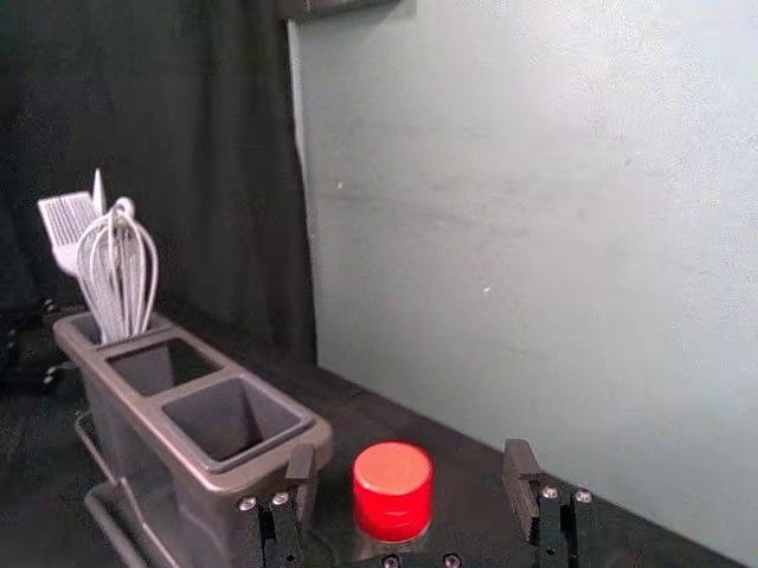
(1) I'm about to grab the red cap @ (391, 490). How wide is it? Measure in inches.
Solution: Best guess: 1.1 in.
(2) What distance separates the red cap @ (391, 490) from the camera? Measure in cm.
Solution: Roughly 16.0 cm.
